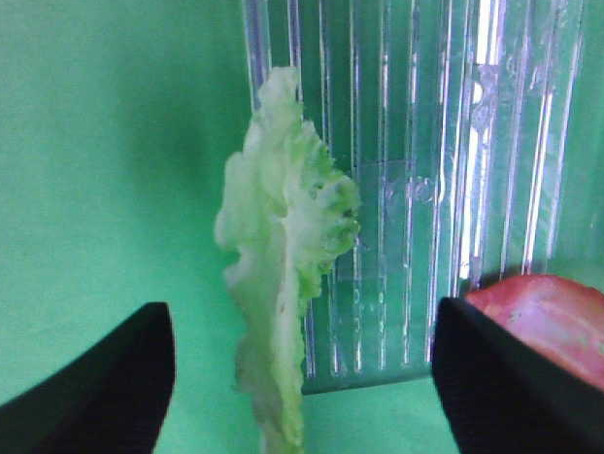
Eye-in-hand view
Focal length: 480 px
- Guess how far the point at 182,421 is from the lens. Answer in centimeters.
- roughly 22.1 centimeters
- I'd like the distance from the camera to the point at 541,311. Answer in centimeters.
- roughly 21.5 centimeters
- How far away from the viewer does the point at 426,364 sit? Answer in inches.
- roughly 9.0 inches
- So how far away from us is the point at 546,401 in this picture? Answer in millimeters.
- roughly 75 millimeters
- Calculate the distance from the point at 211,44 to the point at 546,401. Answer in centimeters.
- roughly 14.5 centimeters
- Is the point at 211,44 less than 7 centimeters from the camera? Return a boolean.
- false
